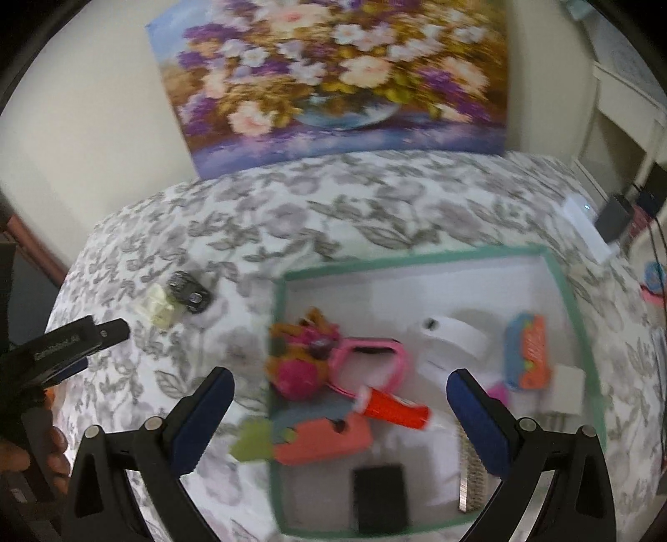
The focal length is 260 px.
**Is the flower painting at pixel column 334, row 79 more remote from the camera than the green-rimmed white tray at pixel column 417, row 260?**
yes

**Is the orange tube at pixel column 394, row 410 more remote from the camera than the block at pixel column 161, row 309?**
no

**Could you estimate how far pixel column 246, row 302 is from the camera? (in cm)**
26.9 cm

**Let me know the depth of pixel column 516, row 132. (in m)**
0.366 m

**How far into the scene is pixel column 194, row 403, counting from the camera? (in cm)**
7.6 cm

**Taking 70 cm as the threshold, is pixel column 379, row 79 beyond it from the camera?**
no

